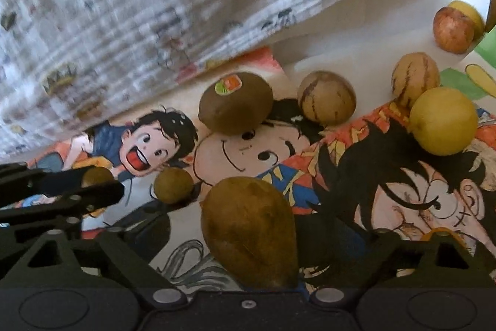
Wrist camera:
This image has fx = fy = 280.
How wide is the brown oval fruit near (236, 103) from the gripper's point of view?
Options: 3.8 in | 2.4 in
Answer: 2.4 in
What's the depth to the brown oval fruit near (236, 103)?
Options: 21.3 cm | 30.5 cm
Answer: 21.3 cm
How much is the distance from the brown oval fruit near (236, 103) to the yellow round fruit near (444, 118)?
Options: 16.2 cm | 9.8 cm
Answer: 16.2 cm
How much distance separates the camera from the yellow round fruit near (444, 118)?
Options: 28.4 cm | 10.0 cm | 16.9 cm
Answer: 16.9 cm
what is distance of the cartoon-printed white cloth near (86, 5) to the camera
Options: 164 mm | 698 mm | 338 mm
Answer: 164 mm
